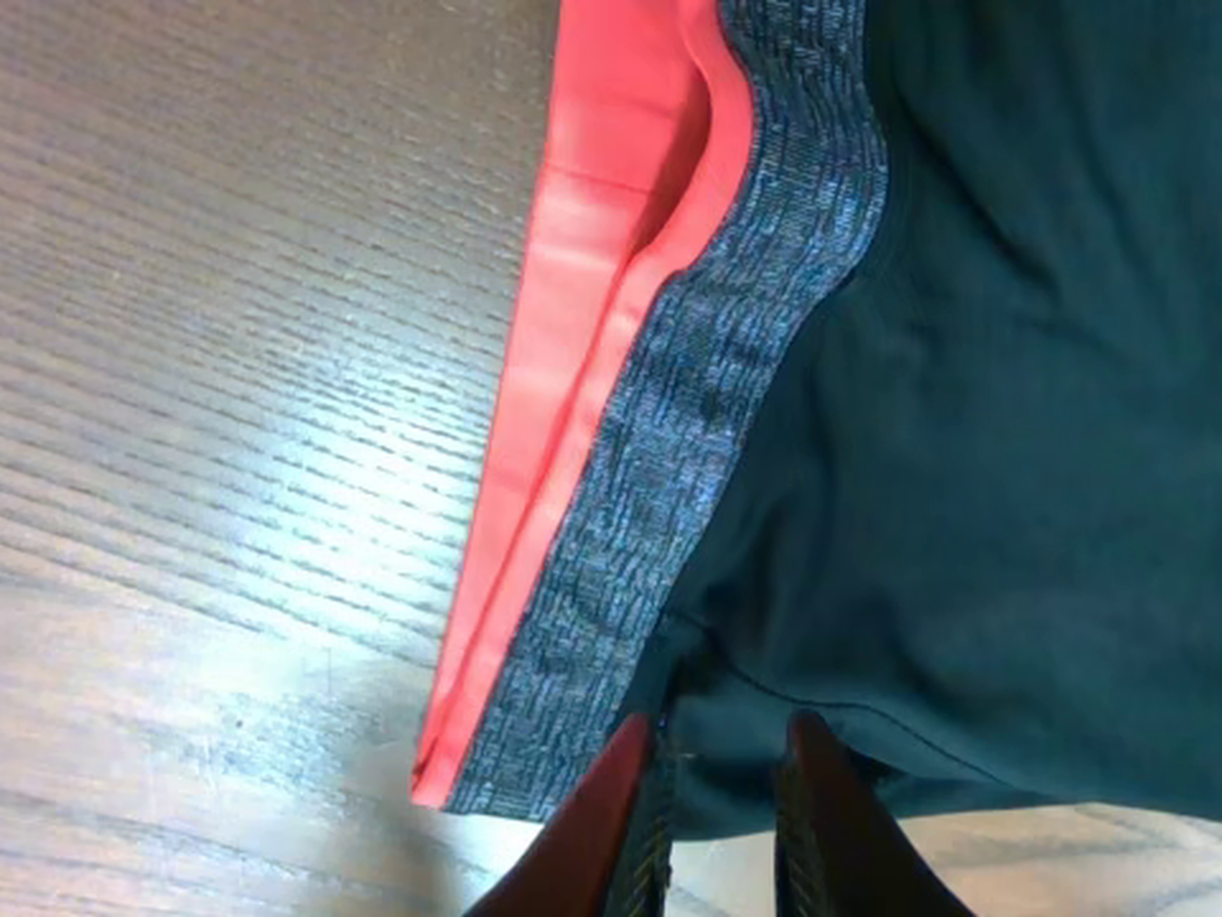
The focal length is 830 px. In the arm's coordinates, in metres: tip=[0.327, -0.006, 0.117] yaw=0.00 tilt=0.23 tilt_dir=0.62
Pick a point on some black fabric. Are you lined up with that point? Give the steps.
Black fabric: pixel (1111, 543)
Spot straight below the gripper: (621, 449)
Offset right in the picture ≈ 0.147 m
Offset up in the picture ≈ -0.039 m
Picture right, in the arm's axes = (cos(yaw), sin(yaw)) = (cos(0.00), sin(0.00)) = (1.000, 0.000)
Picture up, in the arm's axes = (-sin(yaw), cos(yaw)) = (0.000, 1.000)
Move = offset right × picture right + offset up × picture up = 0.147 × (1.000, 0.000) + (-0.039) × (0.000, 1.000) = (0.147, -0.039) m
Goal = tip + move = (0.327, -0.006) + (0.147, -0.039) = (0.474, -0.045) m
Length of the move = √(0.147² + (-0.039)²) = 0.152 m
Lined up (within 0.02 m)? 0.152 ≥ 0.02, so no
